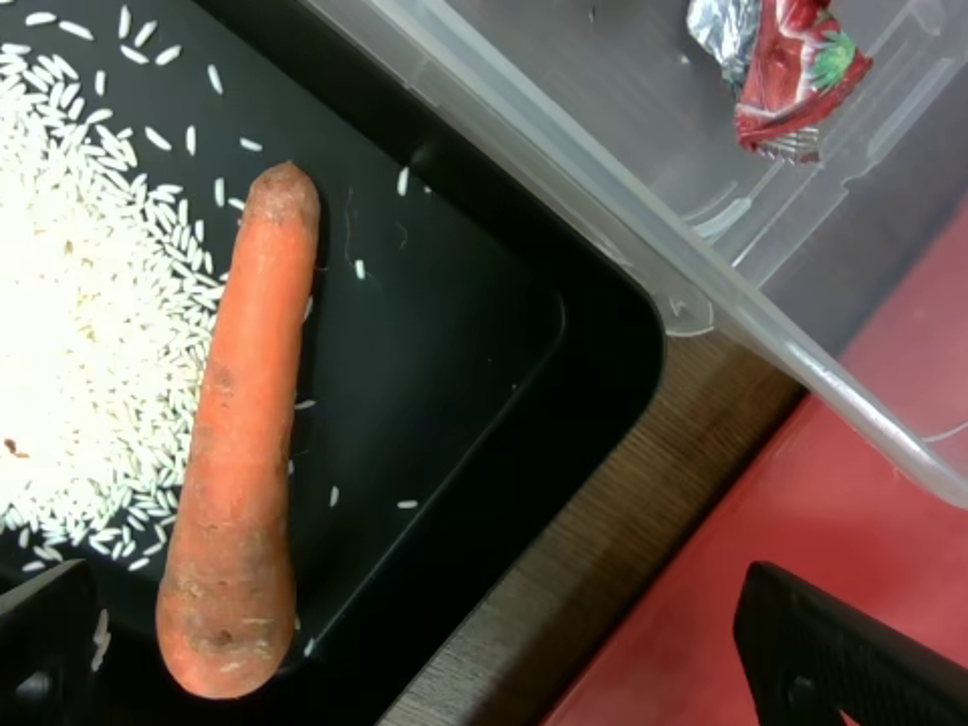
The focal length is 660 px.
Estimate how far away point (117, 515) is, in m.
0.192
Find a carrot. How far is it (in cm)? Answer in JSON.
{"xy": [224, 614], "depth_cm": 17.0}
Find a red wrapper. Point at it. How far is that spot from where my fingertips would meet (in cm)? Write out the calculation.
Where the fingertips would meet: pixel (419, 596), depth ≈ 9.5 cm
Red wrapper: pixel (811, 67), depth ≈ 15.7 cm
Ahead = object depth - fingertip depth = 15.7 - 9.5 = 6.2 cm
Right of the fingertips ≈ 9.4 cm
Down from the fingertips ≈ -10.5 cm
Total distance = √(ahead² + right² + down²) = √(6.2² + 9.4² + (-10.5)²) = 15.4 cm
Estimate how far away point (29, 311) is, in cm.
16.8
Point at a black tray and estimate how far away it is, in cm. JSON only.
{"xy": [485, 351], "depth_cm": 19.7}
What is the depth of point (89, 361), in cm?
17.5
